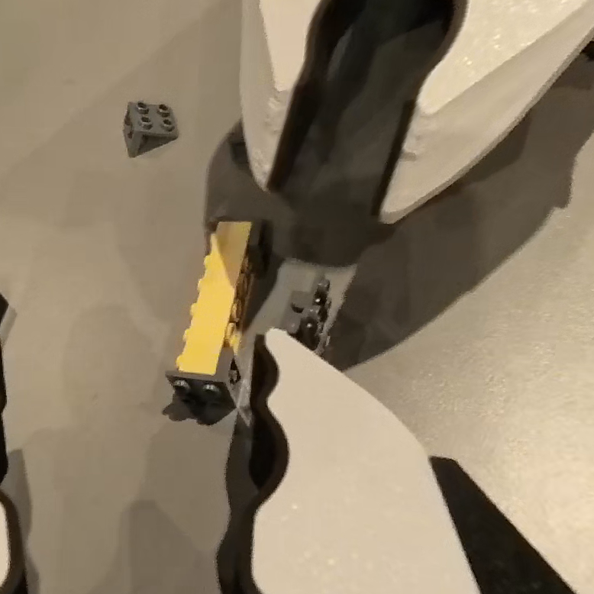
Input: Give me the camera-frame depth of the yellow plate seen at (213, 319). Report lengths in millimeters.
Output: 163
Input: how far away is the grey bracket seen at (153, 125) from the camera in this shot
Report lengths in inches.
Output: 8.7
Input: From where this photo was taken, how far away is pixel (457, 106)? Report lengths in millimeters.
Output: 131
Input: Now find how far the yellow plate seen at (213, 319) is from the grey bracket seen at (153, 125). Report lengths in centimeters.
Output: 9.4
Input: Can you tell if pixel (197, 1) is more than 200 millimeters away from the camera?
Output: yes
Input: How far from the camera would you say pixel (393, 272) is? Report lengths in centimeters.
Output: 18.5
